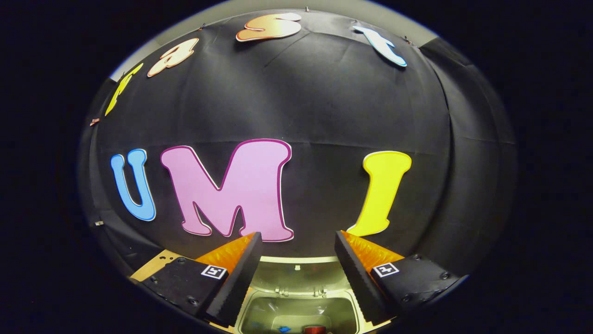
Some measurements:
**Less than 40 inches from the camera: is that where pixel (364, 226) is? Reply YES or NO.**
YES

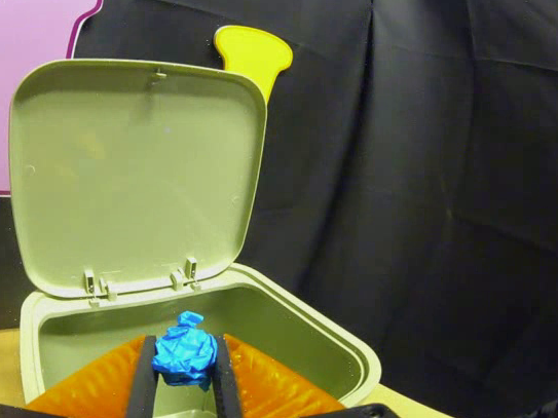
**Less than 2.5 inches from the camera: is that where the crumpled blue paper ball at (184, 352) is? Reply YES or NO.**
NO

